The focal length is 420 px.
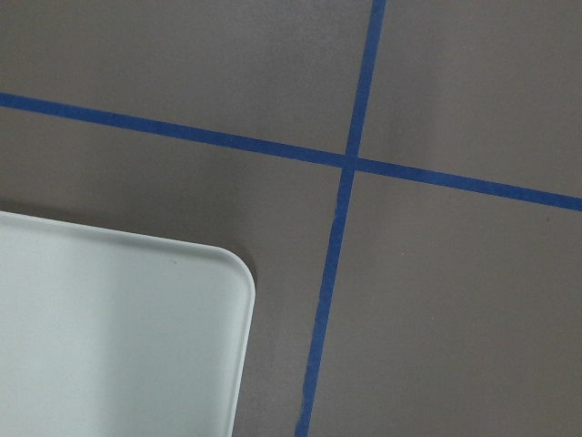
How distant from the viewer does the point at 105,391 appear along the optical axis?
320 mm

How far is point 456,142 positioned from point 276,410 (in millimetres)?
252

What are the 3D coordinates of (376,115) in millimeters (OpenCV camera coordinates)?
(66, -79, 325)

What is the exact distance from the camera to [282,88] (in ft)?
1.056

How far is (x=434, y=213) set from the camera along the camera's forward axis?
1.080 feet

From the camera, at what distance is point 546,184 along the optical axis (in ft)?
1.091

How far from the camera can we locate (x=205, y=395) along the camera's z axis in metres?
0.323

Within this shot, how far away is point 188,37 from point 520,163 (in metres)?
0.276

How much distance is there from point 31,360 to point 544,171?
1.389 feet

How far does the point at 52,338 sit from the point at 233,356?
13.7 cm

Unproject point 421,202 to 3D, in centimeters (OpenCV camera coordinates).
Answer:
(10.2, -1.1, 32.8)

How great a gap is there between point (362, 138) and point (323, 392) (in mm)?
201

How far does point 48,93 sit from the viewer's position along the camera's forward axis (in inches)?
12.39

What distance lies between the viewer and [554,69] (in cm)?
33.0

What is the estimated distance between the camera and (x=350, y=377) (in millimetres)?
330

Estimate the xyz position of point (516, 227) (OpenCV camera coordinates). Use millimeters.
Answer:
(178, 8, 332)

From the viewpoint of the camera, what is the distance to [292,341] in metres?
0.327

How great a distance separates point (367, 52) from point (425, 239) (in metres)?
0.152
